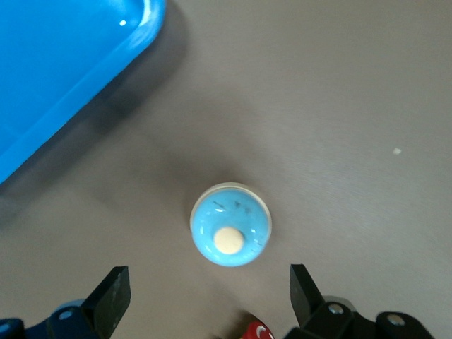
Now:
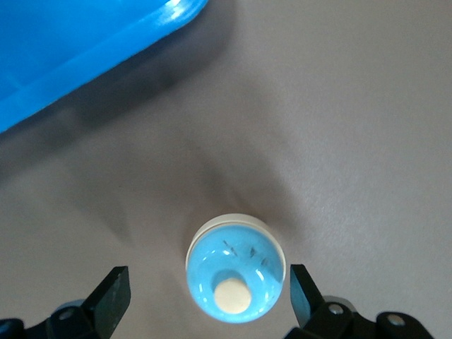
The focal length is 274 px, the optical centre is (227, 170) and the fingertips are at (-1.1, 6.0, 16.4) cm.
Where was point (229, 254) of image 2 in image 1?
[220, 210]
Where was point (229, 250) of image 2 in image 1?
[219, 207]
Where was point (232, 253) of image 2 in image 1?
[222, 209]
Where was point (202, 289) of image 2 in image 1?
[205, 242]
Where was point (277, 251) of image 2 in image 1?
[258, 203]
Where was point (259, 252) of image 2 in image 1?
[242, 204]
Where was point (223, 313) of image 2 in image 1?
[225, 256]
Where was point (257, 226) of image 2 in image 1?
[240, 188]
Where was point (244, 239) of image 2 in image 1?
[229, 197]
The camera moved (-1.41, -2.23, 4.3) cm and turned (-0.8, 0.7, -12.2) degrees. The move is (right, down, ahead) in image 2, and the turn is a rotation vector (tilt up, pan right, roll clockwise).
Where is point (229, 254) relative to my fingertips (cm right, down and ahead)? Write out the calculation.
Match in image 1: (220, 210)
Lens distortion: small
With the camera's turn undone = (220, 210) rotated by (0.8, -0.7, 12.2) degrees = (209, 203)
Shift in y = 203 - 254 = -51 px
Pixels from centre = 203 - 170 = 33 px
Depth = (focal length * move down - pixels from centre * move ahead) / shift = (274 * (-2.23) - 33 * 4.3) / (-51) = (-611.02 - 141.9) / (-51) = -752.92 / (-51) = 14.8 cm
Right of the camera = (x - centre x) * depth / focal length = (229 - 227) * 14.8 / 274 = 0.1 cm
Down from the camera = (y - centre y) * depth / focal length = (254 - 170) * 14.8 / 274 = 4.5 cm
Offset = (right, down, depth) - fingertips = (0.1, 4.5, 14.8) - (-1.1, 6.0, 16.4) = (1.2, -1.5, -1.6) cm
Would closing now pinch that exact spot? maybe
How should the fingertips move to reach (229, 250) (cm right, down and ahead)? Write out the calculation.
Match in image 1: (219, 207)
Lens distortion: small
With the camera's turn undone = (219, 207) rotated by (0.8, -0.7, 12.2) degrees = (208, 200)
Shift in y = 200 - 250 = -50 px
Pixels from centre = 200 - 170 = 30 px
Depth = (focal length * move down - pixels from centre * move ahead) / shift = (274 * (-2.23) - 30 * 4.3) / (-50) = (-611.02 - 129) / (-50) = -740.02 / (-50) = 14.8 cm
Right of the camera = (x - centre x) * depth / focal length = (229 - 227) * 14.8 / 274 = 0.1 cm
Down from the camera = (y - centre y) * depth / focal length = (250 - 170) * 14.8 / 274 = 4.3 cm
Offset = (right, down, depth) - fingertips = (0.1, 4.3, 14.8) - (-1.1, 6.0, 16.4) = (1.2, -1.7, -1.6) cm
Would closing now pinch that exact spot? no
